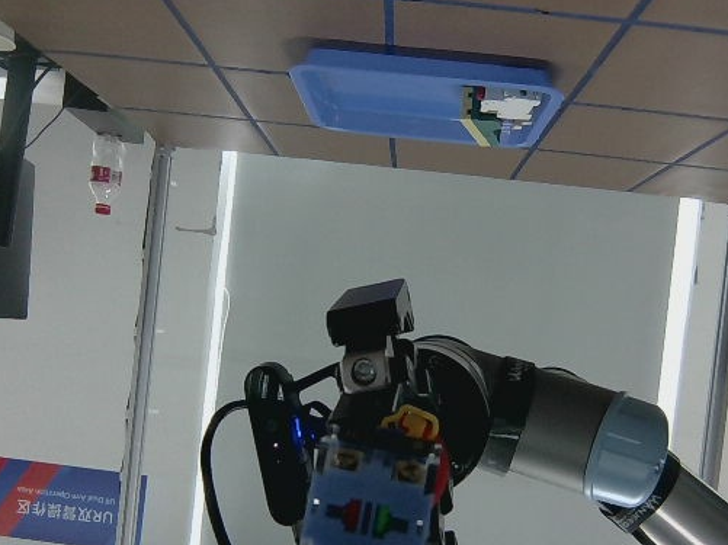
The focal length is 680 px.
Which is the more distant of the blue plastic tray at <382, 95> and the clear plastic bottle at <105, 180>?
the clear plastic bottle
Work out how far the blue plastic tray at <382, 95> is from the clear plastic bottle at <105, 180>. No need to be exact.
70 cm
